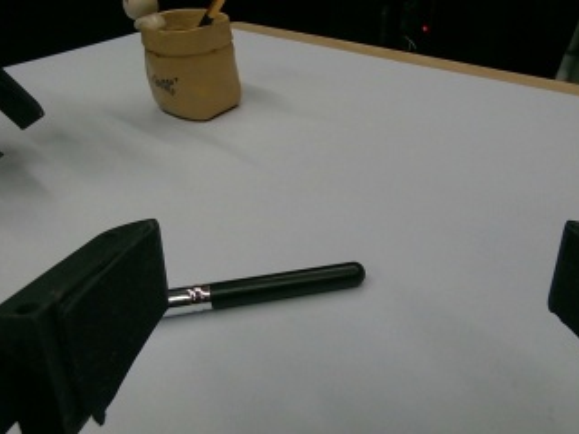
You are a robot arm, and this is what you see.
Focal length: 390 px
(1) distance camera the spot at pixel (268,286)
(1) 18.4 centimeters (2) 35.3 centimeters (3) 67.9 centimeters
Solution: 1
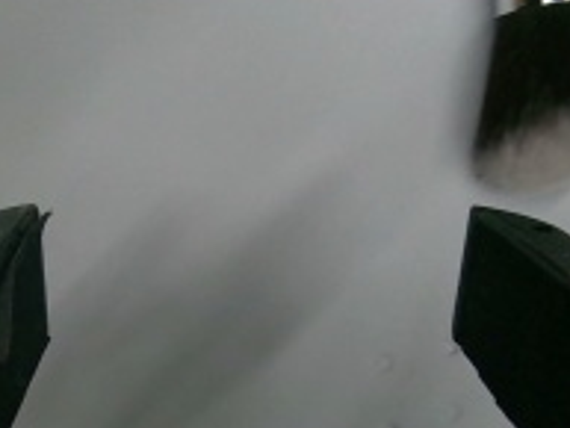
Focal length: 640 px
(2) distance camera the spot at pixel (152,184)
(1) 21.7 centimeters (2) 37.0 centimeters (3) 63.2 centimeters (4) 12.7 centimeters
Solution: 4
